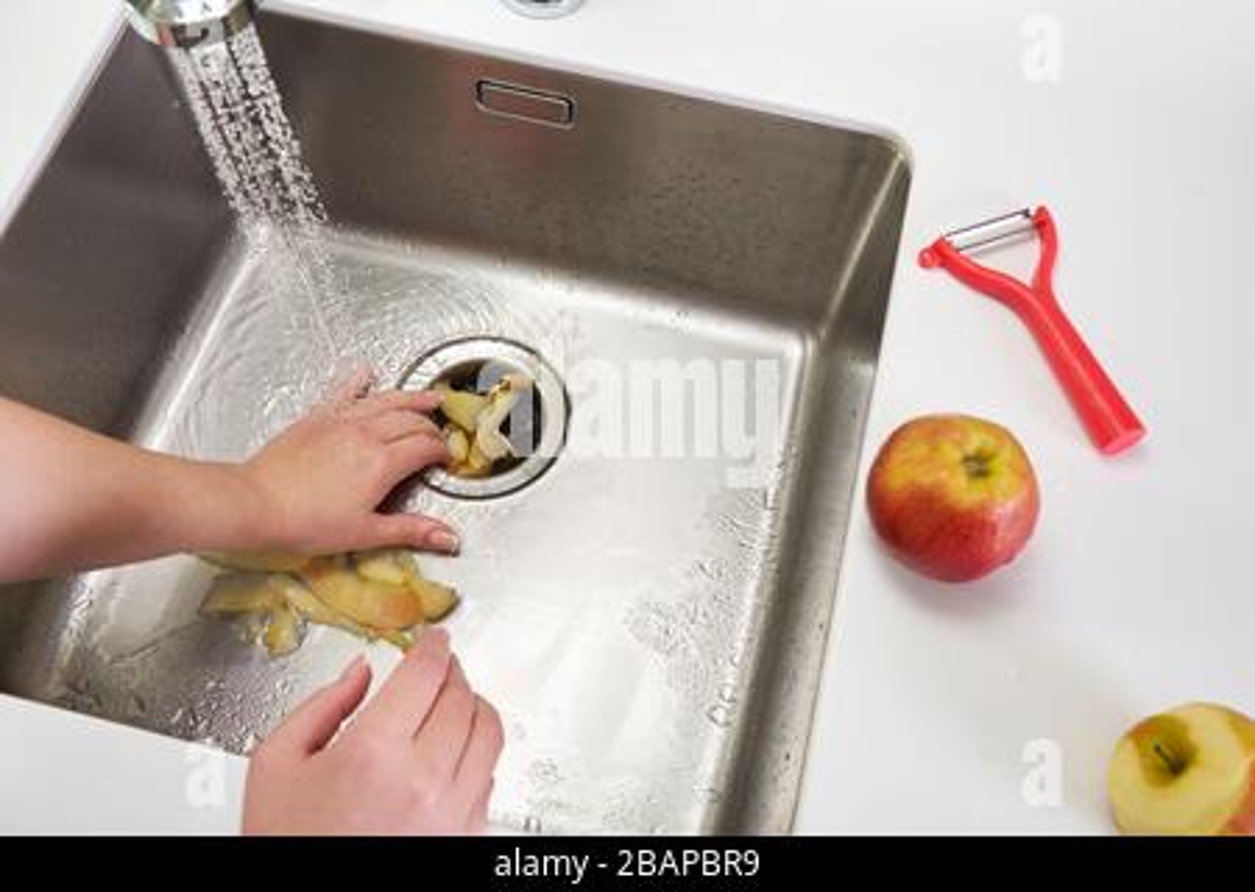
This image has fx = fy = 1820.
10 centimetres of clearance, enough for the red apple at [952, 497]? yes
Depth reading at the red apple at [952, 497] in centimetres? 77.8 centimetres
distance camera the vegetable peeler at [1041, 319]
Use centimetres. 86.4 centimetres
